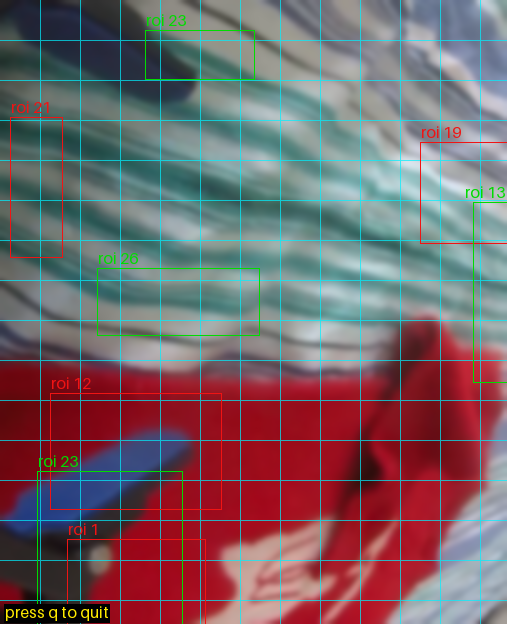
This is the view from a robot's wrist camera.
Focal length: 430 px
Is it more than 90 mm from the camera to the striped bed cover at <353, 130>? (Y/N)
Y

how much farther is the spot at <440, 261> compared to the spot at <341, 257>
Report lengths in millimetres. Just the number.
42

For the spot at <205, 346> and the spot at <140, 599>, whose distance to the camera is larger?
spot at <140, 599>

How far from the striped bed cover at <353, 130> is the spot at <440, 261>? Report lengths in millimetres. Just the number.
106

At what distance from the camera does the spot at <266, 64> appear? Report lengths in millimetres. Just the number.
132

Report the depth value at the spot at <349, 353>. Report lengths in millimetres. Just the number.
223

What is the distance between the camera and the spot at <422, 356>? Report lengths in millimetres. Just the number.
235

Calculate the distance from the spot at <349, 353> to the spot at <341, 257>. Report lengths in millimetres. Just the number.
53

